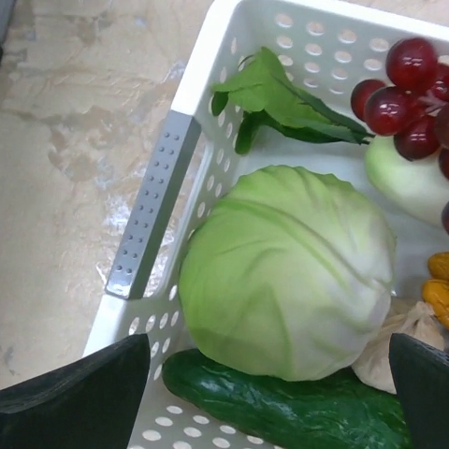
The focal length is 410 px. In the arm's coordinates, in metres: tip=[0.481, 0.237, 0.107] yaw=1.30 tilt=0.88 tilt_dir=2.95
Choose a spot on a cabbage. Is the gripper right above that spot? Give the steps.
Cabbage: at (287, 270)
Going straight down, the gripper lands at: (269, 328)
Offset right in the image ≈ 0.007 m
Offset up in the image ≈ 0.022 m
Image right, in the arm's axes = (cos(yaw), sin(yaw)) = (cos(1.30), sin(1.30)) = (0.267, 0.964)
Image up, in the arm's axes = (-sin(yaw), cos(yaw)) = (-0.964, 0.267)
Move = offset right * image right + offset up * image up = 0.007 * (0.267, 0.964) + 0.022 * (-0.964, 0.267) = (-0.019, 0.013) m
Goal = tip + move = (0.481, 0.237) + (-0.019, 0.013) = (0.462, 0.250) m
Distance to move = sqrt((-0.019)^2 + 0.013^2) = 0.023 m
Lined up (within 0.02 m)? 0.023 >= 0.02, so no
